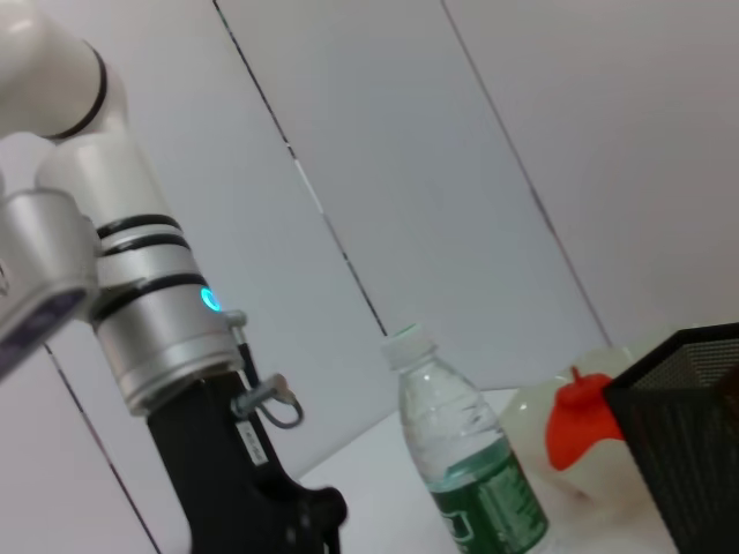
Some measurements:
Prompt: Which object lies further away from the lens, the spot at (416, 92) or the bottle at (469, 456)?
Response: the spot at (416, 92)

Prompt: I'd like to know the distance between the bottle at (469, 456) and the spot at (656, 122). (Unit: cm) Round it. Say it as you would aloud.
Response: thirty-one centimetres

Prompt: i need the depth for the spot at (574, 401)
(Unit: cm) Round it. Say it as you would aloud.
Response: fifty-two centimetres

